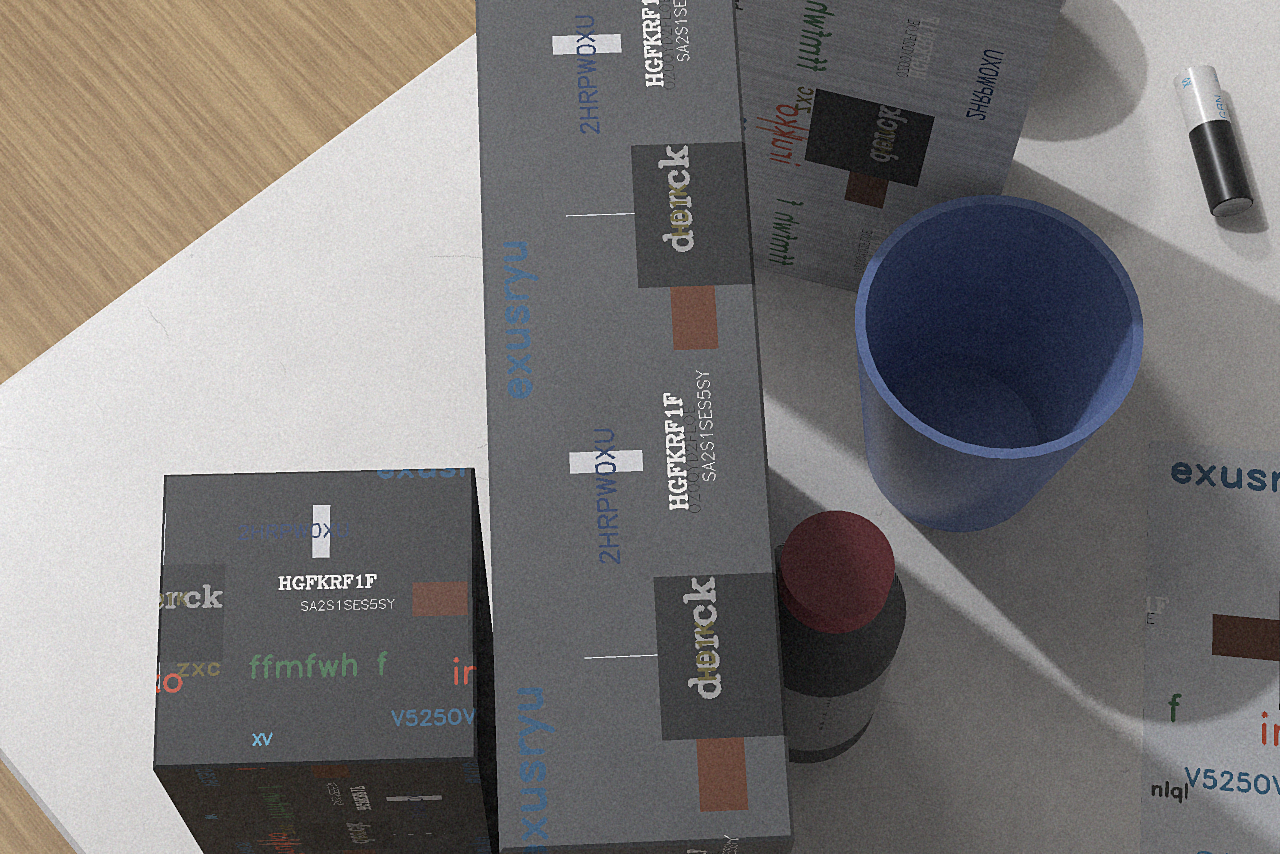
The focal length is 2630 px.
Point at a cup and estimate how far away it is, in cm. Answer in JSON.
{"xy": [988, 355], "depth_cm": 82.8}
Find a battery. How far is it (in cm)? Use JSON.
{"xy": [1213, 141], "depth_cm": 86.0}
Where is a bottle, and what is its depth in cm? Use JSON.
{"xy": [835, 629], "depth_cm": 69.3}
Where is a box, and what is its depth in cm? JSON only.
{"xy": [327, 663], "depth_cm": 59.2}
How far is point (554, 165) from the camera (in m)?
0.550
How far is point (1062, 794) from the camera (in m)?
0.791
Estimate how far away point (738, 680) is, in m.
0.509
